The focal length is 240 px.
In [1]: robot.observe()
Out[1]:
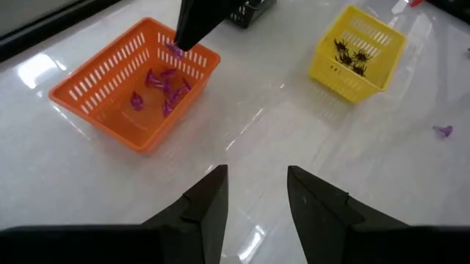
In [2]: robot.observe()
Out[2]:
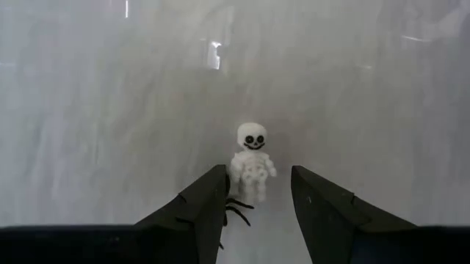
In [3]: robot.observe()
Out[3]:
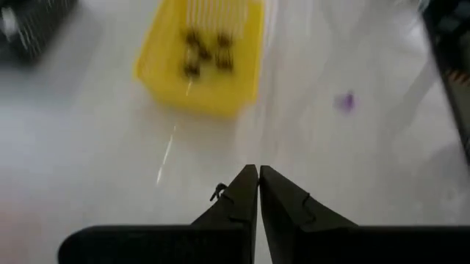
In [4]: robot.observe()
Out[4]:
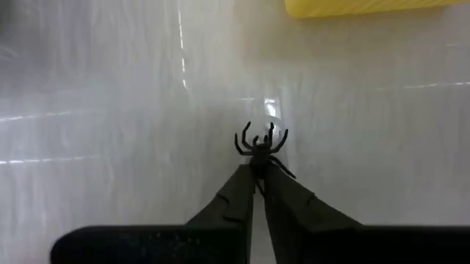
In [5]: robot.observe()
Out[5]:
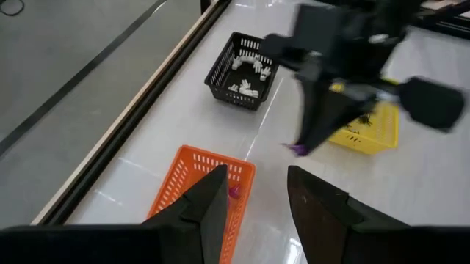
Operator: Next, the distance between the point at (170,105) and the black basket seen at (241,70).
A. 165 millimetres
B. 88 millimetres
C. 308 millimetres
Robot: A. 165 millimetres
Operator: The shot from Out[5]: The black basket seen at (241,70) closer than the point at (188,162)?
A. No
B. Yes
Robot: A. No
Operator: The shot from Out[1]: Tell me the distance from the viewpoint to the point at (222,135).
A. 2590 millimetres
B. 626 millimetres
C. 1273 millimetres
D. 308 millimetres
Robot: D. 308 millimetres
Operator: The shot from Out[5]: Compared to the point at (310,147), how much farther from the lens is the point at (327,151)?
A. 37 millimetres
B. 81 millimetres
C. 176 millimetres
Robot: C. 176 millimetres
